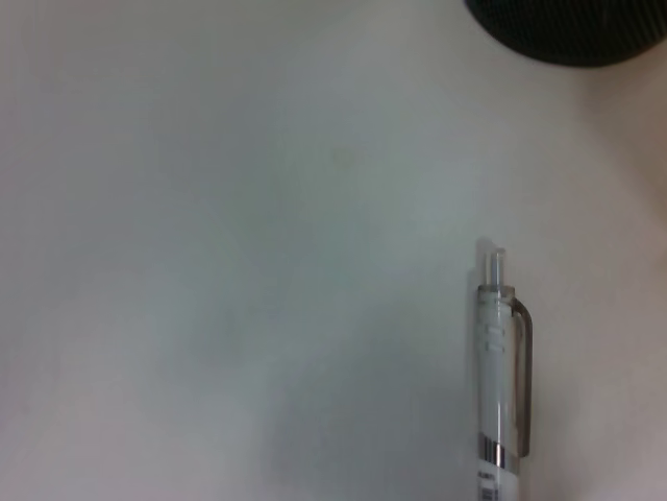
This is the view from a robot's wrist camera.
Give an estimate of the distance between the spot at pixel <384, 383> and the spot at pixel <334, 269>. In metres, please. 0.038 metres
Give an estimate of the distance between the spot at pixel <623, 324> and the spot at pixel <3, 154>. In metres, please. 0.204 metres
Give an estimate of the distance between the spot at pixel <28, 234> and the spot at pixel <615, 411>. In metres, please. 0.190 metres
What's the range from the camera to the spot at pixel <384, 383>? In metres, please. 0.193 metres
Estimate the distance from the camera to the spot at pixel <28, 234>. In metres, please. 0.206 metres
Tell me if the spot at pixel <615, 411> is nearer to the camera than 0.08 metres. no
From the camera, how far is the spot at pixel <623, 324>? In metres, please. 0.192 metres
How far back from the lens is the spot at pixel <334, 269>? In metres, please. 0.199 metres
